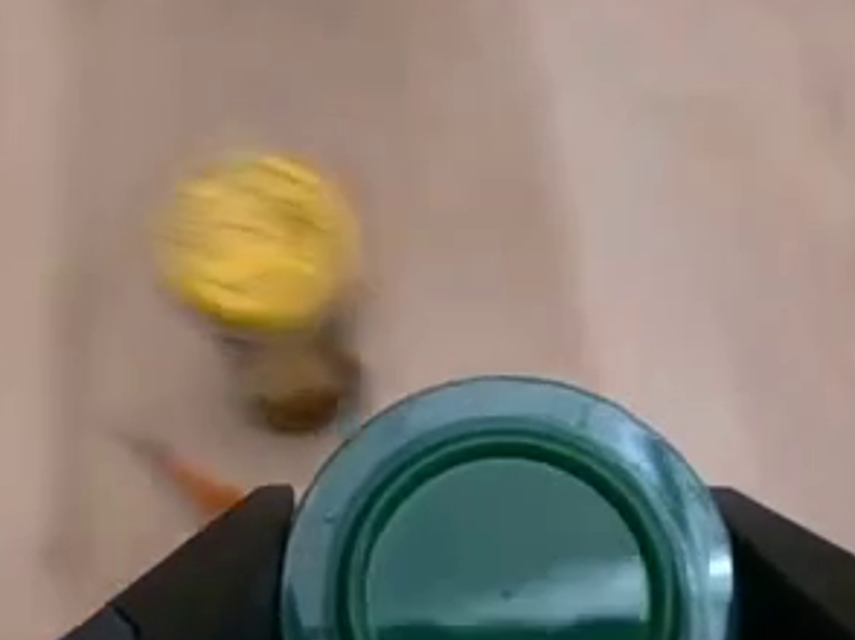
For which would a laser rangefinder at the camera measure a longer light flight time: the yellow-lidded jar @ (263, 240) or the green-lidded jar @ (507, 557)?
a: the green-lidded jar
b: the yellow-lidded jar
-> b
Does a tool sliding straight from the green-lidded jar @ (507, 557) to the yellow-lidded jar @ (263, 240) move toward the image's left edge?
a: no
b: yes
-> b
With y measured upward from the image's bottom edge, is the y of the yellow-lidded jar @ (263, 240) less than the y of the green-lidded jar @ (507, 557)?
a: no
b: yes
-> a
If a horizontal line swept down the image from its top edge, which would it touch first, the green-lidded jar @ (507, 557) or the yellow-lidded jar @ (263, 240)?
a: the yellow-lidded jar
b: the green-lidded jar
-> a
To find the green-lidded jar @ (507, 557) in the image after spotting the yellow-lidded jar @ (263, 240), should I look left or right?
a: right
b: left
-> a
